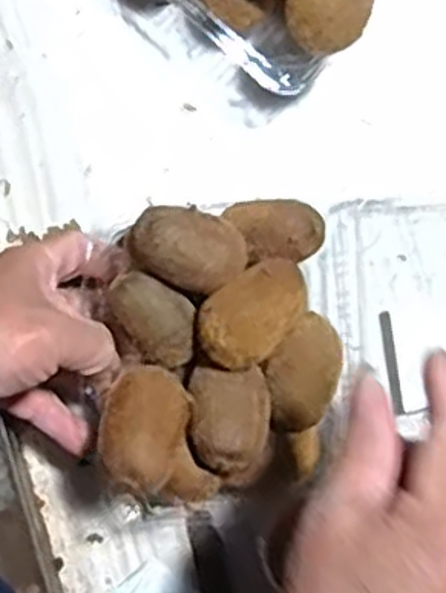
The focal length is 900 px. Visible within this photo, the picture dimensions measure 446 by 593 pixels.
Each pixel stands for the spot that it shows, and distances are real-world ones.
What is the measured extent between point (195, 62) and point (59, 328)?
19.0cm

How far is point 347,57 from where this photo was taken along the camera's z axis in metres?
0.516

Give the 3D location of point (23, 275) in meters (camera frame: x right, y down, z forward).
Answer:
(-0.092, -0.010, 0.415)

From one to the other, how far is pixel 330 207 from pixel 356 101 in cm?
6.4

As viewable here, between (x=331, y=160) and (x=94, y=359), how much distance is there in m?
0.189

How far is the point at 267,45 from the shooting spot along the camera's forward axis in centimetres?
51.4

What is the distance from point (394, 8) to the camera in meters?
0.517

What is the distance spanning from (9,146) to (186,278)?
14.2cm

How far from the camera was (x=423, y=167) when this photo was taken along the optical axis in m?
0.527

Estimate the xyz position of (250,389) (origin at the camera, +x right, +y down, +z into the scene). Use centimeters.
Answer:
(1.3, 4.4, 45.5)

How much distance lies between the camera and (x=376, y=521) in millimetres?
364

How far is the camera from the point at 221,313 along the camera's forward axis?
43.5 cm

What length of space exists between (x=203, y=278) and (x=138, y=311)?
36 millimetres

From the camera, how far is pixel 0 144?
0.501 metres

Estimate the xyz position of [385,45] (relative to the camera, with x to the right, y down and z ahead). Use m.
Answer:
(0.097, -0.148, 0.519)

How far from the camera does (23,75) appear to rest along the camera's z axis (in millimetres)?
497

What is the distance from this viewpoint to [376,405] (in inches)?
15.37

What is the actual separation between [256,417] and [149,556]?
124 mm
